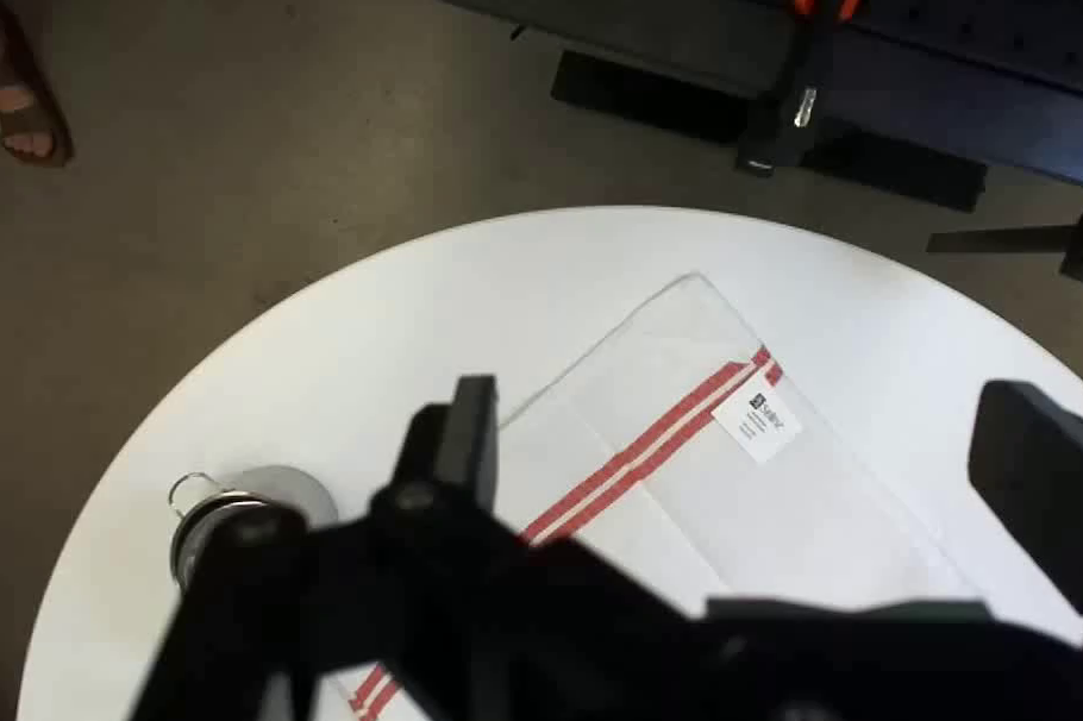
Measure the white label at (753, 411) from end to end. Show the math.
Physical span ≈ 5.1 cm
Opposite edges: (735, 391), (784, 445)
Span in pixels = √((784 − 735)² + (445 − 391)²) = 73 px
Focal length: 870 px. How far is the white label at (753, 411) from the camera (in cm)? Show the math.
Depth = focal length × physical span ÷ span in pixels = 870 × 5.1 ÷ 73 = 60.8 cm
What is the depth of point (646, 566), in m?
0.62
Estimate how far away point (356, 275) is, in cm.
62.1
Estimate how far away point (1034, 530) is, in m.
0.14
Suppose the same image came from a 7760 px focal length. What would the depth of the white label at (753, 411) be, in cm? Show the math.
Depth = focal length × physical span ÷ span in pixels = 7760 × 5.1 ÷ 73 = 542.1 cm
